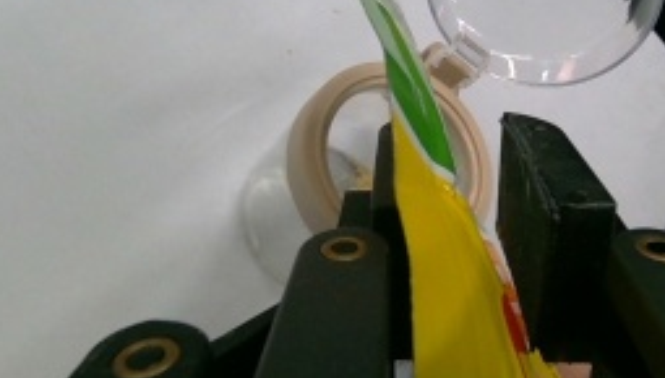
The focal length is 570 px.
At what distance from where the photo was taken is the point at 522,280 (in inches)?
3.49

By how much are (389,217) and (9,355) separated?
0.20 m

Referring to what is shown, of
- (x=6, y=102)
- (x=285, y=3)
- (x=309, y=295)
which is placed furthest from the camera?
(x=285, y=3)

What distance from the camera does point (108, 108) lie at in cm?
26.7

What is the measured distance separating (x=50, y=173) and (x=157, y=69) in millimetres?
67

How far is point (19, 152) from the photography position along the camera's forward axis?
0.819 ft

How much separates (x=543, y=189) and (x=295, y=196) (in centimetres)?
12.9

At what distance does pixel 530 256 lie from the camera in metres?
0.08

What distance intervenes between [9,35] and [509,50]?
21.3cm

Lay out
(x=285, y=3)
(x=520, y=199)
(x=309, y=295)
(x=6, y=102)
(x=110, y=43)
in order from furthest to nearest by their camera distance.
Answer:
(x=285, y=3), (x=110, y=43), (x=6, y=102), (x=520, y=199), (x=309, y=295)

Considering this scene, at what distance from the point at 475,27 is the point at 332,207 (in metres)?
0.09

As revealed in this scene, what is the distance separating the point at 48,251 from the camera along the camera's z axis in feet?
0.80

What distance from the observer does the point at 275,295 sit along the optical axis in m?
0.27

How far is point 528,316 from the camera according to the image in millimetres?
86

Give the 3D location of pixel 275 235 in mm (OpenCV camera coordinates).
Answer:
(-26, 22, 279)

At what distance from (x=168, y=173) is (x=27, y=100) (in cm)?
6.4

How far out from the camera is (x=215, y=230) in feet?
0.89

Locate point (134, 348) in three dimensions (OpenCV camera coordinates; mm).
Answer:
(-21, 17, 66)

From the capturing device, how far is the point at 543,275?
78 mm

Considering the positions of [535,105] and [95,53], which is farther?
[535,105]

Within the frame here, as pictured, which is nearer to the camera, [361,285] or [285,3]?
[361,285]

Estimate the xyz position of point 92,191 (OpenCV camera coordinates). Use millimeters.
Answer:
(-100, 1, 256)

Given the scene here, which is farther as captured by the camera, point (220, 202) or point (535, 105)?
point (535, 105)
